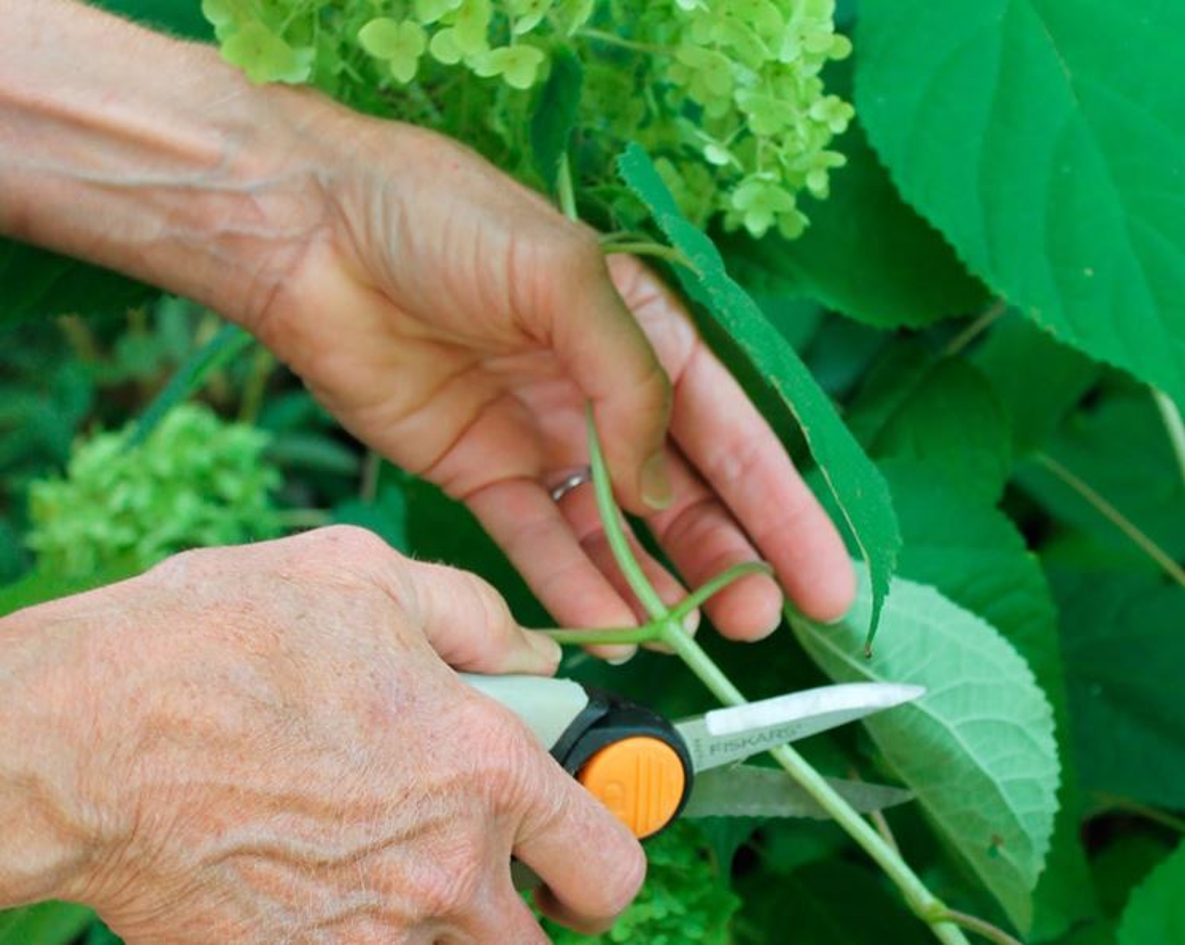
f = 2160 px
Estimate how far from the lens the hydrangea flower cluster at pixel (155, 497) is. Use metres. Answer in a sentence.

From the viewpoint of this photo, the hydrangea flower cluster at pixel (155, 497) is 0.933 m away.

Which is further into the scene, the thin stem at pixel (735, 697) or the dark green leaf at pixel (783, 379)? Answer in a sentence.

Of the two, the thin stem at pixel (735, 697) and the dark green leaf at pixel (783, 379), the farther is the thin stem.

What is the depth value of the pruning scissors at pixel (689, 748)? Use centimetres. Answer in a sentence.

The z-distance from the camera to the pruning scissors at pixel (689, 748) is 56.7 cm.

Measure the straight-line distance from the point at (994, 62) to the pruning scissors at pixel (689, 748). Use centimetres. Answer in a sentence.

The real-world distance between the point at (994, 62) and the pruning scissors at pixel (689, 748) is approximately 21.9 cm.

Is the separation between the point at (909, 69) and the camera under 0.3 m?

No.

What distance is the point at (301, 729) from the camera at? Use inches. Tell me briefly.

The depth of the point at (301, 729) is 19.0 in.

